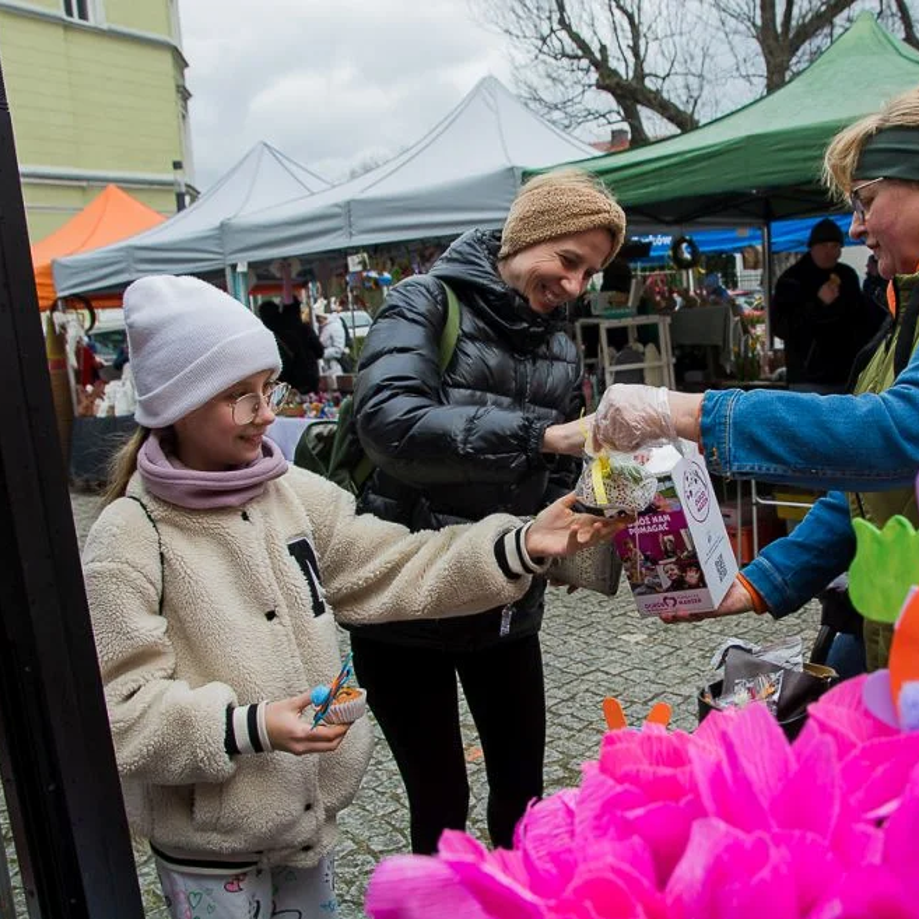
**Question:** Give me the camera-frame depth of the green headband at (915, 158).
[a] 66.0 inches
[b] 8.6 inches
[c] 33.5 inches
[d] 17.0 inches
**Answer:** a

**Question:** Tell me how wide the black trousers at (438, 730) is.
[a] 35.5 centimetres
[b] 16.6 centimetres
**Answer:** a

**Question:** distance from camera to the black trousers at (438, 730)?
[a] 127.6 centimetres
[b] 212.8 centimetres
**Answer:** b

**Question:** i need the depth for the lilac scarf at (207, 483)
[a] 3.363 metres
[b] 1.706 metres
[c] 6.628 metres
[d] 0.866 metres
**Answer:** b

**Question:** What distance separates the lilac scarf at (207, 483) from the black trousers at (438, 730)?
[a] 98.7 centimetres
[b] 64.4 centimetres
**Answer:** b

